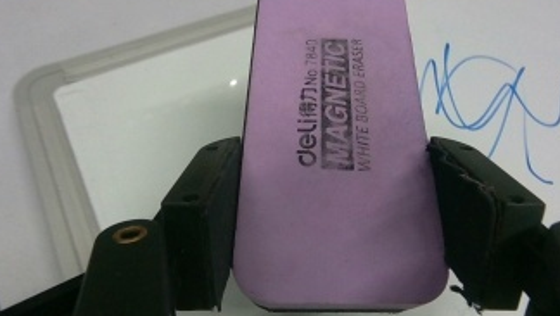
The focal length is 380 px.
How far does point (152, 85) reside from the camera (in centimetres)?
20.4

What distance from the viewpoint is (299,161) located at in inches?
3.62

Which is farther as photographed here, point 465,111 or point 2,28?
point 2,28

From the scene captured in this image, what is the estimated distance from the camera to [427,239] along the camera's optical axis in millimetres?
85

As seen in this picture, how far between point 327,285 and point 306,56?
0.061 m

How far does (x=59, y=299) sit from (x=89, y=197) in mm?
110

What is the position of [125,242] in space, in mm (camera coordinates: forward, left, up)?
(67, 27, -15)

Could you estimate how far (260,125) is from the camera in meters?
0.097

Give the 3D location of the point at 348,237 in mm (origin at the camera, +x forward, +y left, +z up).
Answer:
(85, -16, -18)

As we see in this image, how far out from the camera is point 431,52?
22.8 cm

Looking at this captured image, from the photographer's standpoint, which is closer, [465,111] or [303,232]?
[303,232]

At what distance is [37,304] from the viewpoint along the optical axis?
65 millimetres

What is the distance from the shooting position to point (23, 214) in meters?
0.170

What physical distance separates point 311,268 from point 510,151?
0.158m

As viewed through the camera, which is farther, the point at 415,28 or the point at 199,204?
the point at 415,28

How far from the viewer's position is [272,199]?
8.9 centimetres

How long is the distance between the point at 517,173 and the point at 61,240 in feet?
0.691

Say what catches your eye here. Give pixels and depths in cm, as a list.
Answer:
- purple eraser [336, 135]: 9.4 cm
